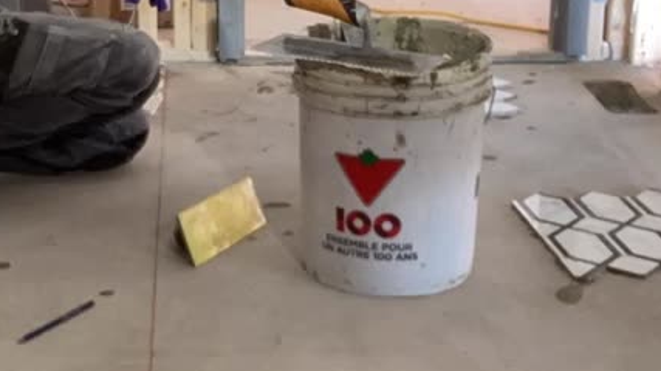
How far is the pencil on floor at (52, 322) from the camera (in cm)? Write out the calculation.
Edges: (17, 343), (96, 300)
Physical size ≈ 14.2 cm
Size in the image = sqrt((96 - 17)^2 + (343 - 300)^2) = 90 px
Focal length ≈ 1480 px
Distance from the camera = focal length * physical size / size in the image = 1480 * 14.2 / 90 = 233.5 cm
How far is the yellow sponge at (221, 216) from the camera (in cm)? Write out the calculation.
Edges: (181, 245), (260, 201)
Physical size ≈ 16.0 cm
Size in the image = sqrt((260 - 181)^2 + (245 - 201)^2) = 90 px
Distance from the camera = focal length * physical size / size in the image = 1480 * 16.0 / 90 = 263.1 cm
